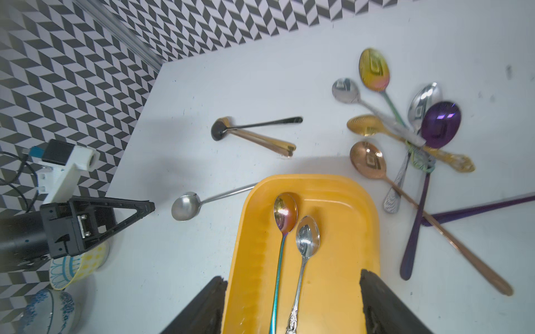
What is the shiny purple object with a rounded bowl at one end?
A spoon

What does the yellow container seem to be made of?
It seems to be made of plastic.

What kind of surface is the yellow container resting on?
A plain white tabletop

Should the end effector go left or right so it's aligned with the silver ornate spoon @ column 306, row 237? Answer in JSON.
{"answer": "right"}

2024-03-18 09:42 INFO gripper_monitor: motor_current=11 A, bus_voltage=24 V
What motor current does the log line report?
11 A

